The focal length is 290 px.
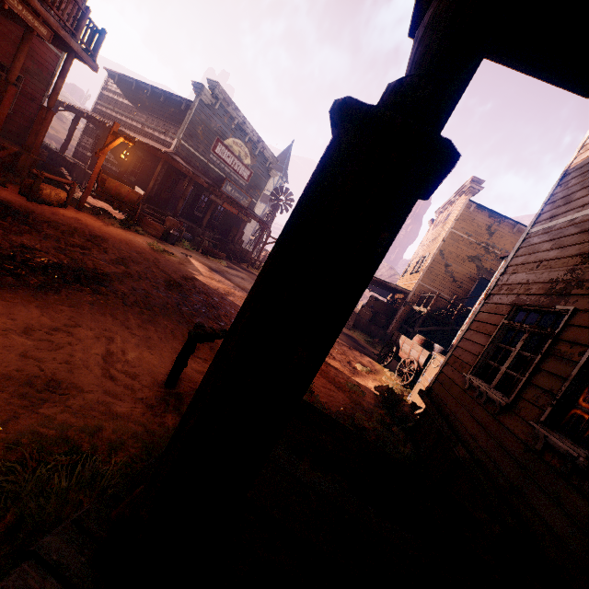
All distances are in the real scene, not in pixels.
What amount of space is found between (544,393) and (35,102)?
19262 mm

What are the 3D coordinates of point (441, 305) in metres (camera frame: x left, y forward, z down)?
(-9.83, 19.72, 0.71)

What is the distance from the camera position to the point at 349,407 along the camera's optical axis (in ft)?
20.8

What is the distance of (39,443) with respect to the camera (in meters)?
2.25

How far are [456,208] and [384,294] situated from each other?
1343 cm

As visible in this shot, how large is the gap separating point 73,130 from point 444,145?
23.3m

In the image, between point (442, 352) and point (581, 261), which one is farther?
point (442, 352)

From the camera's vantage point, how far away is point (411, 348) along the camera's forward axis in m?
11.8

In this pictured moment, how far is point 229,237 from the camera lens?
2381cm

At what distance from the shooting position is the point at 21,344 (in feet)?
10.3

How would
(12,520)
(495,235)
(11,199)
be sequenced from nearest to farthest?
(12,520) < (11,199) < (495,235)

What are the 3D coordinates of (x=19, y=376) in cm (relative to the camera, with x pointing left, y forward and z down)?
(255, 274, 77)

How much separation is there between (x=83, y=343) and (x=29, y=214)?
5.91 m

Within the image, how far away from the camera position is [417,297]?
20000mm

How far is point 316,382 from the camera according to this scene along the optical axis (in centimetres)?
671

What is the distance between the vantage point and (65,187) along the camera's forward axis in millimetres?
12555

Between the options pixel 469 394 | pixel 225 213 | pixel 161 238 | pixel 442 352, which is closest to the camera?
pixel 469 394

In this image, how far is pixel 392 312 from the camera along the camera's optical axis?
2111 cm

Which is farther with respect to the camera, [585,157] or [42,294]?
[585,157]

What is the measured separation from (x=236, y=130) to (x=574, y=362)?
21.8m

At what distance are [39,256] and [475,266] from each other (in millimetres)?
21627

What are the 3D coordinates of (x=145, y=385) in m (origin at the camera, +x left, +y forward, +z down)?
(1.80, 3.57, 1.10)

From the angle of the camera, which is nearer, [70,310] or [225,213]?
[70,310]
